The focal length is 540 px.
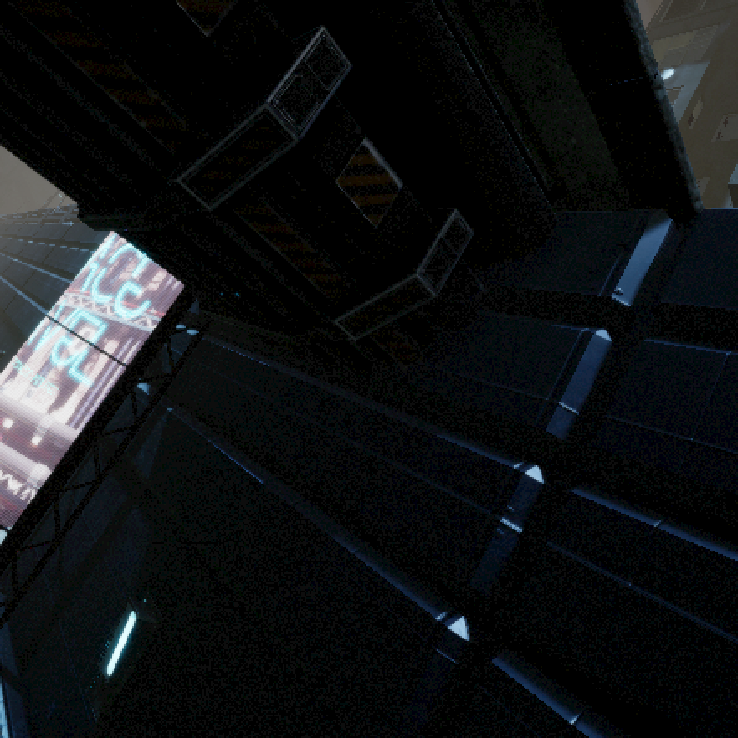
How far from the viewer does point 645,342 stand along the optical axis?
3105 mm

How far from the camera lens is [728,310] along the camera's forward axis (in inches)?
115

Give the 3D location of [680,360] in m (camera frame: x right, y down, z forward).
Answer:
(1.62, -0.06, 2.94)

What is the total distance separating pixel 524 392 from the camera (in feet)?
11.1

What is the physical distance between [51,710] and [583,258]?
5891mm

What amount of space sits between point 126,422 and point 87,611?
2.14m

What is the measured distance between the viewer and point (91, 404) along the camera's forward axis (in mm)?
7535

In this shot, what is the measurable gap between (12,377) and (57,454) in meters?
5.44

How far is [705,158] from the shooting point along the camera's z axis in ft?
62.8

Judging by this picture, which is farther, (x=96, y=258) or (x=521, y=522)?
(x=96, y=258)

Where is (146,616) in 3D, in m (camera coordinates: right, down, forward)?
(-1.90, 2.09, 4.57)

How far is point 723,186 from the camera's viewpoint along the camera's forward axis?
18162 millimetres

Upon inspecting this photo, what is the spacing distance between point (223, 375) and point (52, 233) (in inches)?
655

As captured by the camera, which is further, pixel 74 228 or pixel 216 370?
pixel 74 228

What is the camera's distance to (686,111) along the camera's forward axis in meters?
18.9

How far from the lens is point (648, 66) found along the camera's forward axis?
2850mm

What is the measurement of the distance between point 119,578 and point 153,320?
3.83 metres

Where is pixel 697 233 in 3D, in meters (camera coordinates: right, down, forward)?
(1.92, -0.81, 3.26)

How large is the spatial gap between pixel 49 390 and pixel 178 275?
493 cm

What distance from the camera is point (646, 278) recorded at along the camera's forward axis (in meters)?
3.43

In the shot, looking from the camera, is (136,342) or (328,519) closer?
(328,519)

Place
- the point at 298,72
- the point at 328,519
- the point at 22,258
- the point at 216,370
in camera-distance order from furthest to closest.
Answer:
the point at 22,258, the point at 216,370, the point at 328,519, the point at 298,72

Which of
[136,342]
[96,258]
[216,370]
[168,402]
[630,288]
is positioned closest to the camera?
[630,288]
